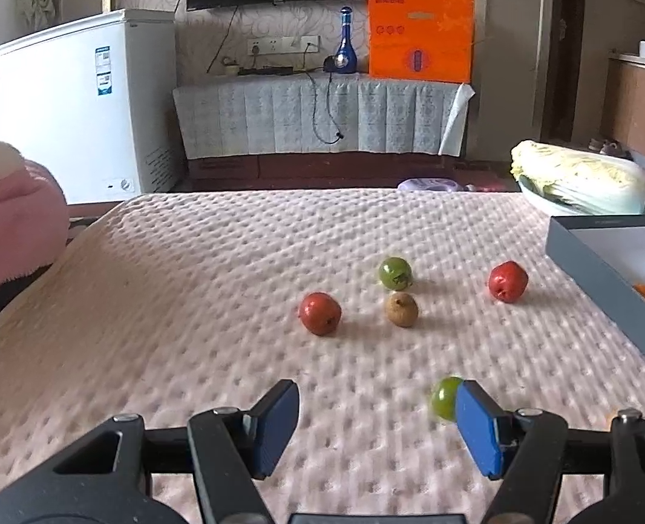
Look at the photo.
How much distance separates the camera from the white freezer at (71, 105) (m)?
1.59 m
Distance of the spot at (452, 13) from the lens (m)?
1.51 m
Tell me the distance from the camera to the spot at (394, 144). Measure in m.
1.83 m
Hey, which is nearer the camera, the spot at (362, 22) or the spot at (254, 311)?
the spot at (254, 311)
What is the distance between the camera and the spot at (531, 138) (m)?
2.11 m
Estimate how far from the lens the spot at (158, 146) is. Measure in m.
1.89 m
What depth would a depth sensor at the camera report for the spot at (332, 106) (m)?
1.77 m
